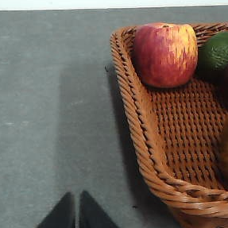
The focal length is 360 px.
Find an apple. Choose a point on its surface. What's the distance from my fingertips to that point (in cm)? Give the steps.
Where the fingertips would meet: at (80, 202), depth ≈ 12.3 cm
Apple: at (164, 54), depth ≈ 37.0 cm
Forward = object depth − fingertip depth = 37.0 − 12.3 = 24.7 cm
Right of the fingertips ≈ 8.9 cm
Down from the fingertips ≈ -9.3 cm
Total distance = √(forward² + right² + down²) = √(24.7² + 8.9² + (-9.3)²) = 27.9 cm
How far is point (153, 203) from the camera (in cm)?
27.9
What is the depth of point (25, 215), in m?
0.27
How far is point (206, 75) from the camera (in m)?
0.41
